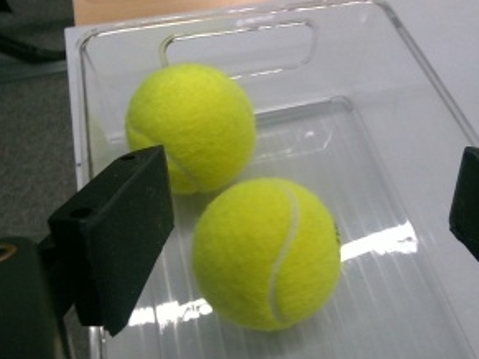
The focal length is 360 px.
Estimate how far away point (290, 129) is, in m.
0.237
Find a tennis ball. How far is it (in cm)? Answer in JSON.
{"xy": [267, 254], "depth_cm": 13.3}
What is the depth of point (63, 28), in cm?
123.7
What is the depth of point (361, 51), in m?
0.226
